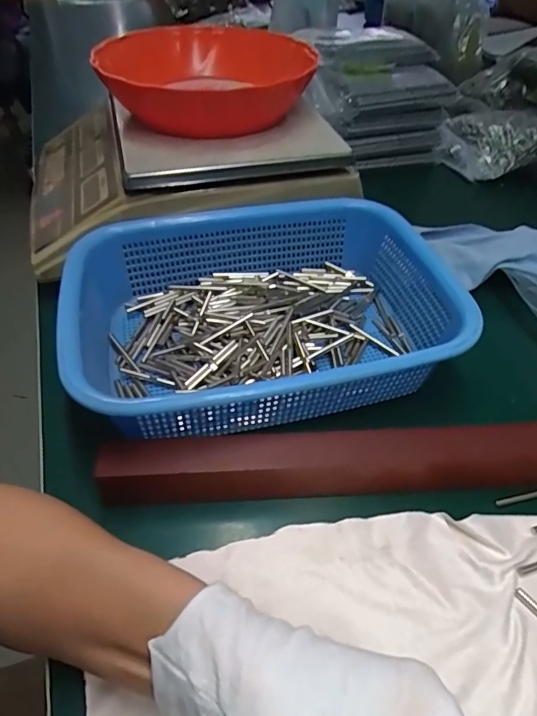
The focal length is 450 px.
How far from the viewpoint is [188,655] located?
16.8 centimetres

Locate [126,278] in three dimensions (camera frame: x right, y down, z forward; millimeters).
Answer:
(-127, -71, 403)

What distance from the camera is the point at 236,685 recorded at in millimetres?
155

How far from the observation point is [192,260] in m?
0.410

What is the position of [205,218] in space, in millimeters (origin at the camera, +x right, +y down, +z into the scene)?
(-54, -121, 391)

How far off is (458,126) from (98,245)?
532 mm

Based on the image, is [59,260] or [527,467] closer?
[527,467]

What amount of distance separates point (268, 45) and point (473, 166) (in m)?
0.302

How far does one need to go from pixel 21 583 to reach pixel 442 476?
24.7 cm

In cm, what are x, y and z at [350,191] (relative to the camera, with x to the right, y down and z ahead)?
(7.8, -15.8, 42.8)

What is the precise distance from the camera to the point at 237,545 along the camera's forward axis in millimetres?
272

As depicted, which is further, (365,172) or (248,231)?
(365,172)

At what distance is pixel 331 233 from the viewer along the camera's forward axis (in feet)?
1.401

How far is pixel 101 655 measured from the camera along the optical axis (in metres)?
0.194

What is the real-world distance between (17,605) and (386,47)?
691 mm

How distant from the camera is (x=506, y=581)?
260 millimetres

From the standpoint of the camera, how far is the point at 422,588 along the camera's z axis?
0.258 m

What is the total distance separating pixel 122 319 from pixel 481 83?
27.94 inches

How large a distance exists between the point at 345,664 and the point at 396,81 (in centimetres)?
61.8

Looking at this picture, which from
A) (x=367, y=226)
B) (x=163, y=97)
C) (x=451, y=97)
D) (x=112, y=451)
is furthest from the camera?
(x=451, y=97)

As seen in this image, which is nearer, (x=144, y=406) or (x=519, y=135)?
(x=144, y=406)

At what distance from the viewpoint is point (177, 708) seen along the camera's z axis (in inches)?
6.65

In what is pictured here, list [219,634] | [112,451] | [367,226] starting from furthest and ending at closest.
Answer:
[367,226] > [112,451] > [219,634]
